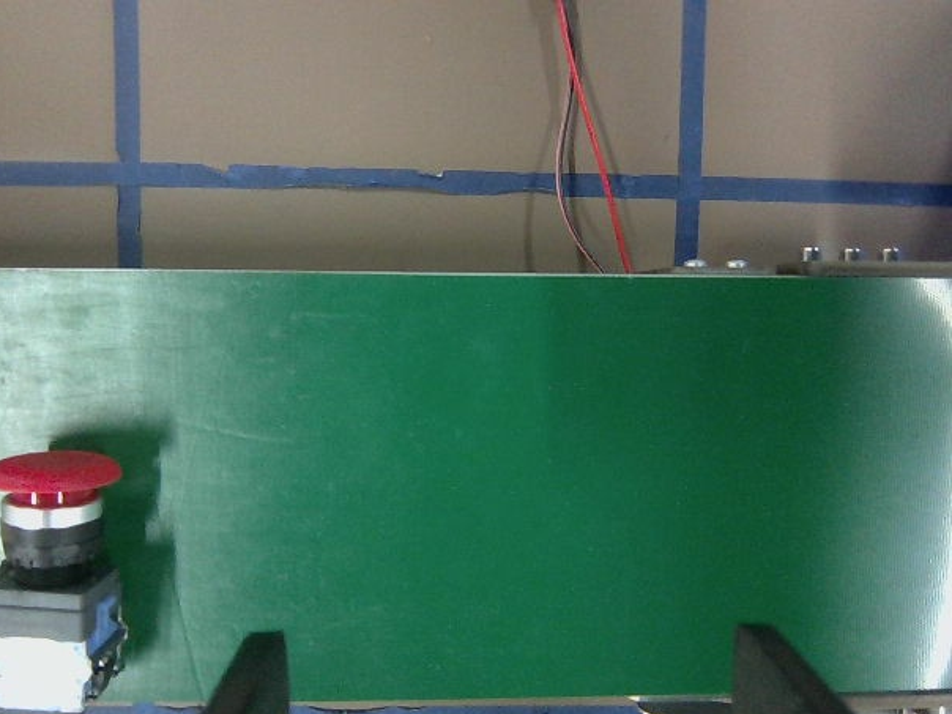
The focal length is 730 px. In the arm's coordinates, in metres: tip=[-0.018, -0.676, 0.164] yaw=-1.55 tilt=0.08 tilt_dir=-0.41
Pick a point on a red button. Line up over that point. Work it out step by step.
Red button: pixel (46, 576)
Where the gripper would land: (476, 534)
Gap right in the picture ≈ -0.139 m
Gap up in the picture ≈ -0.004 m
Picture right, in the arm's axes = (cos(yaw), sin(yaw)) = (cos(-1.55), sin(-1.55)) = (0.021, -1.000)
Picture up, in the arm's axes = (-sin(yaw), cos(yaw)) = (1.000, 0.021)
Move = gap right · picture right + gap up · picture up = -0.139 · (0.021, -1.000) + (-0.004) · (1.000, 0.021) = (-0.007, 0.139) m
Goal = tip + move = (-0.018, -0.676) + (-0.007, 0.139) = (-0.025, -0.537) m
Distance to move = √((-0.007)² + 0.139²) = 0.139 m
Lined up already (within 0.02 m)? 0.139 ≥ 0.02, so no
